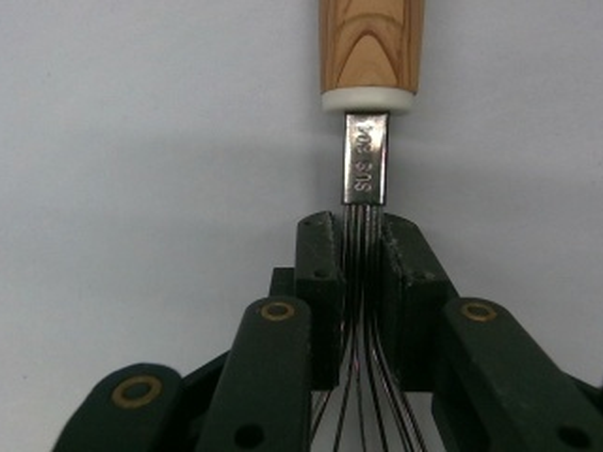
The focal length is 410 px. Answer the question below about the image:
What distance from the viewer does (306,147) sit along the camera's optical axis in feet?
0.342

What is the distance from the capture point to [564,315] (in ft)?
0.339

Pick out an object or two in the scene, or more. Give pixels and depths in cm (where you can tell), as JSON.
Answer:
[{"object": "handle", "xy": [372, 48], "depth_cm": 7.3}, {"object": "wires", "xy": [362, 274]}]

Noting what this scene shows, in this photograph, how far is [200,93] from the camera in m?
0.106

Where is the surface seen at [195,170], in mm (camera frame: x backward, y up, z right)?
(-109, 15, -28)

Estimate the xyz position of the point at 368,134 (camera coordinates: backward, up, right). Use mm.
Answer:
(-79, 18, 13)

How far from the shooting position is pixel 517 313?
10.5 centimetres

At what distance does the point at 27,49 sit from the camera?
11.0cm

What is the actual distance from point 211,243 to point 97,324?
1.69 inches

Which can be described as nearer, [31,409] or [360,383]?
[360,383]

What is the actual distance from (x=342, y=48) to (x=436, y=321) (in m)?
0.052

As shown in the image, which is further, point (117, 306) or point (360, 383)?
point (117, 306)

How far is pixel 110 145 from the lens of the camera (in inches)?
4.38

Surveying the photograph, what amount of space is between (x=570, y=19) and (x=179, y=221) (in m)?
0.108

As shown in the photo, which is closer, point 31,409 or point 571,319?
point 571,319

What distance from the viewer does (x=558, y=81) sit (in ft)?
0.309

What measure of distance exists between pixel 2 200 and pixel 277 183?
0.078m

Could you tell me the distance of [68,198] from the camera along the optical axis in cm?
11.5
